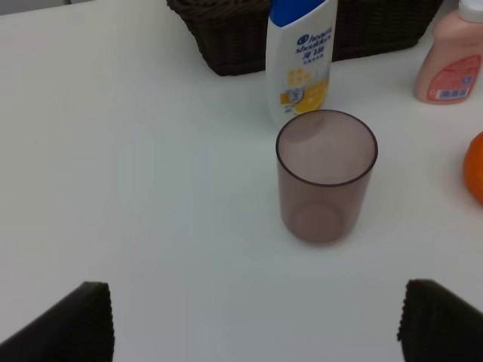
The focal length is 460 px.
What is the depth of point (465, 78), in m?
0.450
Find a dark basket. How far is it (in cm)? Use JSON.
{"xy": [227, 41], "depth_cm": 46.4}
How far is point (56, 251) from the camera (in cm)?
39.8
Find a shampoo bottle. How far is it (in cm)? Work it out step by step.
Location: (301, 60)
Endpoints: (265, 59), (330, 65)
Size in the image = √((330 − 265)² + (65 − 59)²) = 65 px
Real size ≈ 5.7 cm
Distance = focal length × real size / size in the image = 460 × 5.7 / 65 = 40.3 cm
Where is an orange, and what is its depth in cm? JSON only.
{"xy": [475, 167], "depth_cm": 38.8}
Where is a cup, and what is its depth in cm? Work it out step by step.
Location: (326, 175)
Endpoints: (326, 109), (326, 243)
Size in the image = 243 − 109 = 134 px
Real size ≈ 11.0 cm
Distance = focal length × real size / size in the image = 460 × 11.0 / 134 = 37.8 cm
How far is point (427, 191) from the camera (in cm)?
41.5
